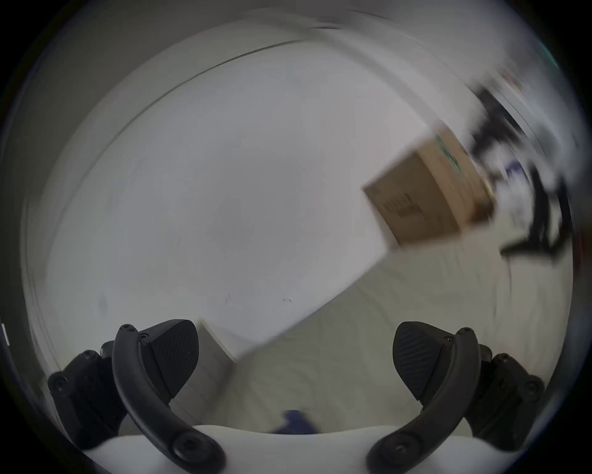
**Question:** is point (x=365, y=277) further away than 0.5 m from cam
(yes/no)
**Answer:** yes

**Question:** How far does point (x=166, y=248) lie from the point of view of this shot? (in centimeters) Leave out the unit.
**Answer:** 105.1

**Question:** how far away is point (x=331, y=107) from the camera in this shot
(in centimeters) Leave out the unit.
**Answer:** 126.0

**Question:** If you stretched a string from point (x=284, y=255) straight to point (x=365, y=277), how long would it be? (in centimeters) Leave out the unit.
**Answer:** 58.3

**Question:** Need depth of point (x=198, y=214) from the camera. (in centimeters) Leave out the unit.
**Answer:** 109.9

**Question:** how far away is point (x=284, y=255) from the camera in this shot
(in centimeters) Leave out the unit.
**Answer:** 114.5

